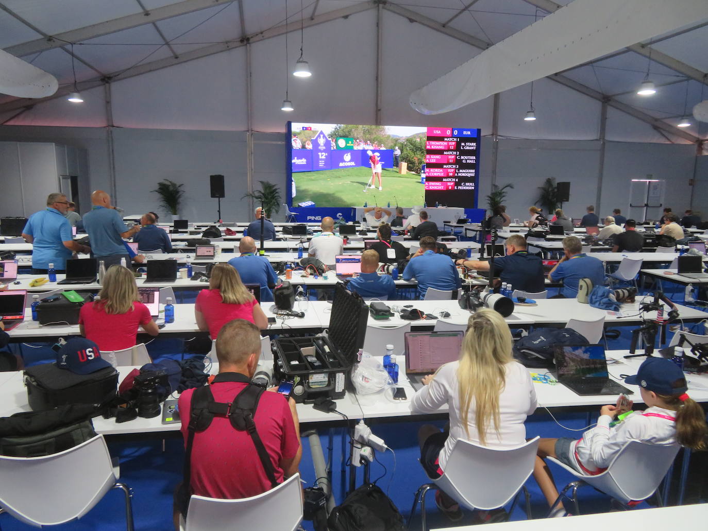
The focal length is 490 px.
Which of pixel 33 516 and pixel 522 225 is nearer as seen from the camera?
pixel 33 516

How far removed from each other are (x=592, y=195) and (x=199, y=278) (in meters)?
16.1

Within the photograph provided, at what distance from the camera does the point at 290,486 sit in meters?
1.83

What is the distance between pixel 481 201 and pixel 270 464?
1596cm

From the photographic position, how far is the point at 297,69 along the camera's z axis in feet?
32.9

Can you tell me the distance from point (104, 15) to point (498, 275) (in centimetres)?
931

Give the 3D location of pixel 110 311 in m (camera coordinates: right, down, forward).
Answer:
(-1.75, 0.33, 3.49)

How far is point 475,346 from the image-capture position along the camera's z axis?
7.70 feet

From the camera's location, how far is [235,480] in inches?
71.9

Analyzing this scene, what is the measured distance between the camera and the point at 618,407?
2.56 meters

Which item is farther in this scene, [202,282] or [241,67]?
[241,67]

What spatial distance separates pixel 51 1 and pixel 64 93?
6485 millimetres

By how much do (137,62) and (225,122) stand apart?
2.84 metres

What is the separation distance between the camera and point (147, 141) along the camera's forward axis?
14.7 metres

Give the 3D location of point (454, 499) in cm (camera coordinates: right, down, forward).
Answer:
(49, 115, 238)

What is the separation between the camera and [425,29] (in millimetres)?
15453

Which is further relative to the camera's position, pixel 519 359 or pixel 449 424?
pixel 519 359

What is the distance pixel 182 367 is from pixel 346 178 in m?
13.0

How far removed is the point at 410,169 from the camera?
15.7 meters

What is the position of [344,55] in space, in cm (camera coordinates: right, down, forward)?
(-28, -656, 1520)

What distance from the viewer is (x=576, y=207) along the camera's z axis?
17.6m

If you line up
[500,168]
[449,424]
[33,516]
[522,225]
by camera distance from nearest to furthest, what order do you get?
[33,516]
[449,424]
[522,225]
[500,168]

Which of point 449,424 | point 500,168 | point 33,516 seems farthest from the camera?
point 500,168
